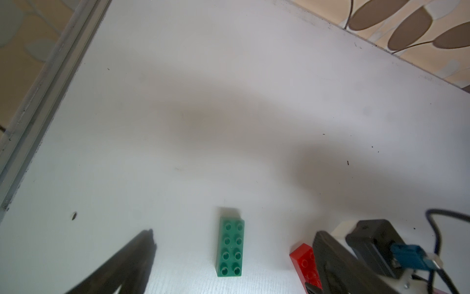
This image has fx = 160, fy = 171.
The side-to-side move that centers the gripper on the green brick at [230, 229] is 4 mm left.
The camera sees the green brick at a depth of 219 mm.
